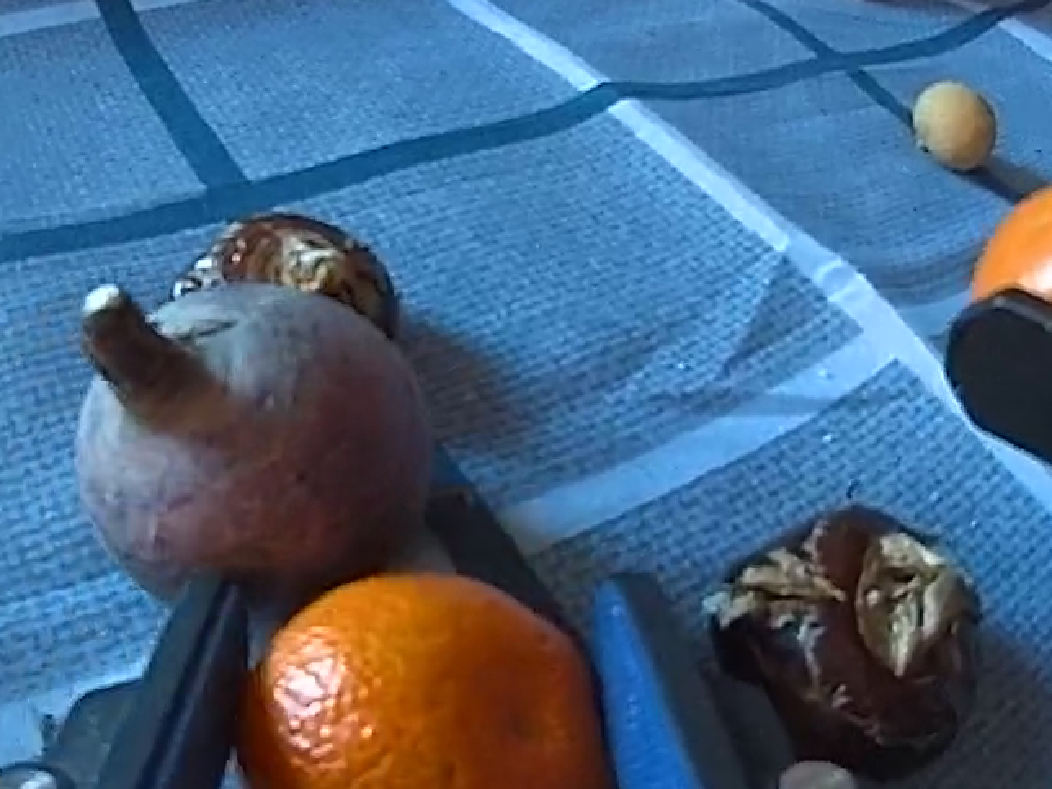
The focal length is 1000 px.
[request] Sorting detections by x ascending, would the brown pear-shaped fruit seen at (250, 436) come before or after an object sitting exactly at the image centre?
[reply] before
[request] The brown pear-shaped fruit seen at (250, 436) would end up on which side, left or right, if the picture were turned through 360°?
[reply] left
